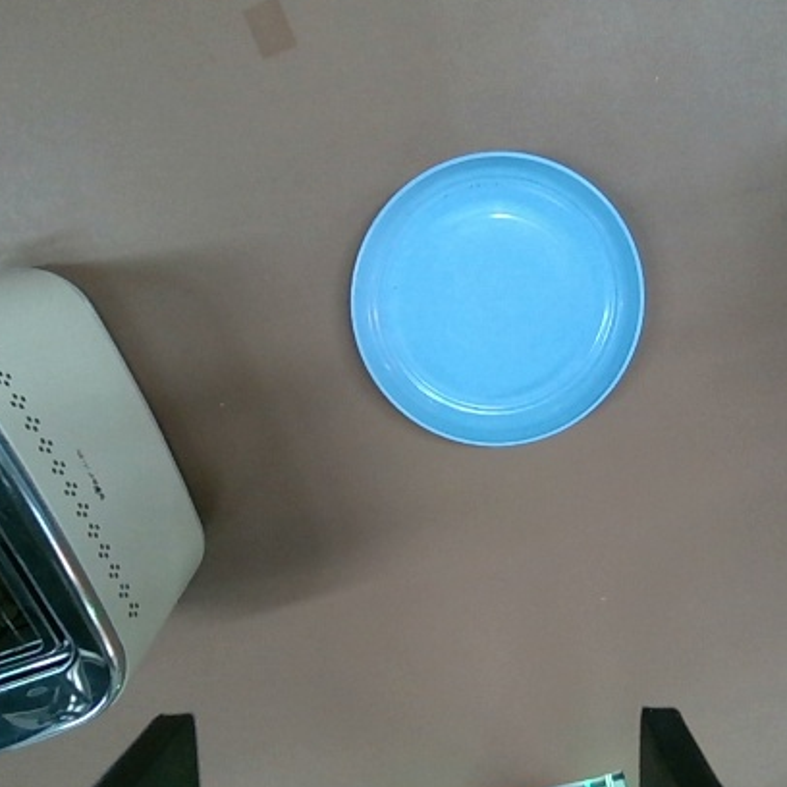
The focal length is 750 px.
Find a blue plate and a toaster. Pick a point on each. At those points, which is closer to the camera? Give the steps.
Blue plate: pixel (496, 271), depth ~ 51.3 cm
Toaster: pixel (12, 471), depth ~ 36.6 cm
Comparison: 36.6 < 51.3
Closer: toaster
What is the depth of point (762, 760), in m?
0.677
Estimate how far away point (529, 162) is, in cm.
48.2
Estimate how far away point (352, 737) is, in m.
0.645
